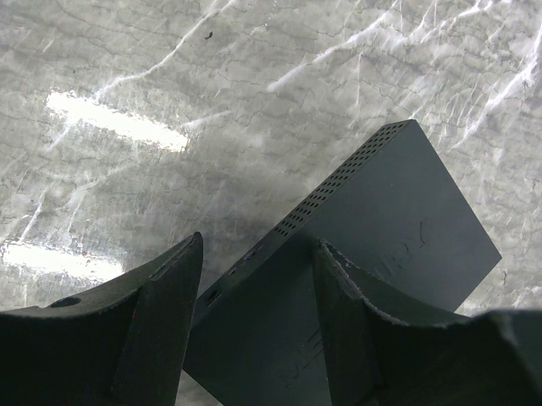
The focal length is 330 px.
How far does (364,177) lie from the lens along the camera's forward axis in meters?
0.159

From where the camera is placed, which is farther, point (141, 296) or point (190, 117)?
point (190, 117)

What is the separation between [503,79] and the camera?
8.16 inches

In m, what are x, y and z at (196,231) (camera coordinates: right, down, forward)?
(-0.036, 0.013, 0.162)

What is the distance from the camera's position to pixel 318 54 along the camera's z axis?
171mm

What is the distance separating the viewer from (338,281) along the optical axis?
9.7 cm

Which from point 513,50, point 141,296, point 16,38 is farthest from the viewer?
point 513,50

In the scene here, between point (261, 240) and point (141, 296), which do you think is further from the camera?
point (261, 240)

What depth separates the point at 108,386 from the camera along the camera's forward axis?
0.069 meters

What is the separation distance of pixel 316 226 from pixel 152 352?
0.088 metres

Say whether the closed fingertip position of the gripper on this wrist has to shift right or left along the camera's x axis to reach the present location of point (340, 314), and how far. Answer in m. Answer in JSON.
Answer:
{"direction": "right", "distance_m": 0.026}

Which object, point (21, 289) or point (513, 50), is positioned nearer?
point (21, 289)

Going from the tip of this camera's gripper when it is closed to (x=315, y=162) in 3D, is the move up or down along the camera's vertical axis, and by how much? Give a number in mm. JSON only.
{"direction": "up", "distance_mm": 40}

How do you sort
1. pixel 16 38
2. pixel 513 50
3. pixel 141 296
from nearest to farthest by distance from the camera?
pixel 141 296 → pixel 16 38 → pixel 513 50

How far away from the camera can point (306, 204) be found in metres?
0.168

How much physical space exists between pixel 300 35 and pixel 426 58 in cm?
7.8

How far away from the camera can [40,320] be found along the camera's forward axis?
0.046 meters

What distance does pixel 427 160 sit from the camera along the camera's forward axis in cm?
16.7

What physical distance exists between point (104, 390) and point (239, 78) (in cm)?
13.8

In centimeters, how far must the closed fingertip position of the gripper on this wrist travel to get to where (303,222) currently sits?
2.4

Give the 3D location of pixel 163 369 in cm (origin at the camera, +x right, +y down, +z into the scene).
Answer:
(-3.2, 4.9, 9.9)

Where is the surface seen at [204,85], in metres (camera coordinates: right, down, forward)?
(-0.031, -0.057, 0.157)

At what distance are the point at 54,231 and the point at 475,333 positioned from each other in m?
0.160

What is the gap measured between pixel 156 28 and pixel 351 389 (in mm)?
160

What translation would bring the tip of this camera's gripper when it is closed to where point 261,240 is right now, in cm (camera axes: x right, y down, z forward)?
(0.2, 0.0, 1.9)

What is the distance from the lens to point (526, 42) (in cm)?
21.0
